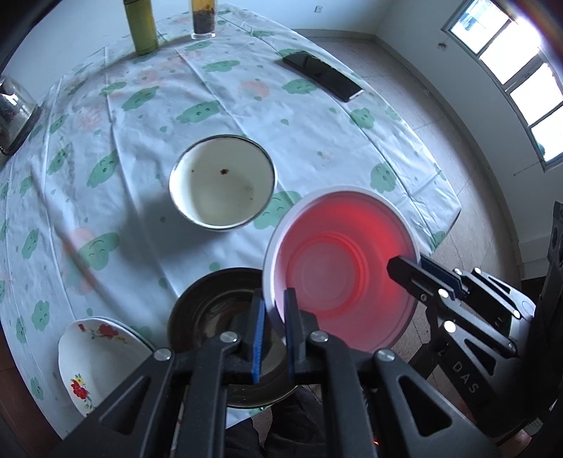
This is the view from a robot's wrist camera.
Input: Between the white enamel bowl @ (221, 181) and the black phone @ (322, 75), how far is it? Report lengths in mm.
Output: About 291 mm.
Input: Between the surface at (251, 364) and the surface at (268, 81), how far is it? Report lengths in mm.
Output: About 387 mm.
Input: Between the surface at (125, 194) and the surface at (162, 149), how far is it? Report lengths in mm.
Output: About 77 mm.
Input: Between the surface at (247, 132) and the surface at (354, 284), how far is it? Report lengths in mm.
Output: About 231 mm.
